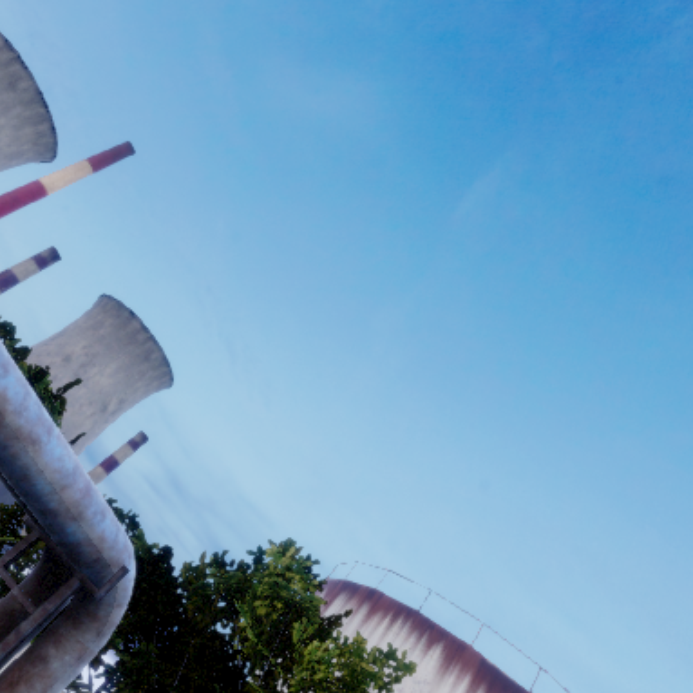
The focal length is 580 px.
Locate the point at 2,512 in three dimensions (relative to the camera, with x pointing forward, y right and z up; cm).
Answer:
(2053, -1149, -530)

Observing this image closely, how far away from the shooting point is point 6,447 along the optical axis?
17.5ft

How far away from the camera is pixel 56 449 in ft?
18.8

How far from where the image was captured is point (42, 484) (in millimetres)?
5701

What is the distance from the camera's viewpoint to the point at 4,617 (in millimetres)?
7000

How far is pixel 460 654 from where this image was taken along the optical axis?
7148 cm

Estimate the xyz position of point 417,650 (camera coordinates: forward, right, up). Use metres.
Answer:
(72.73, 8.35, -34.37)

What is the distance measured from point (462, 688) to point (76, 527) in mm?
73696

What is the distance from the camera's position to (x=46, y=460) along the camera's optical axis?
5.63 meters

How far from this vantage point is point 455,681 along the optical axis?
69614 mm

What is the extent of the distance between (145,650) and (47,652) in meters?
7.53

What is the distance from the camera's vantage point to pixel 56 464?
5738 millimetres

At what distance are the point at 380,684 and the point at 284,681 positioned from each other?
229cm

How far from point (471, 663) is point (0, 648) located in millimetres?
74186

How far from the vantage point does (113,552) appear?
6579mm

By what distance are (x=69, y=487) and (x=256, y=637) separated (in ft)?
26.8

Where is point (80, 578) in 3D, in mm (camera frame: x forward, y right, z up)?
(6551, -2800, -2353)
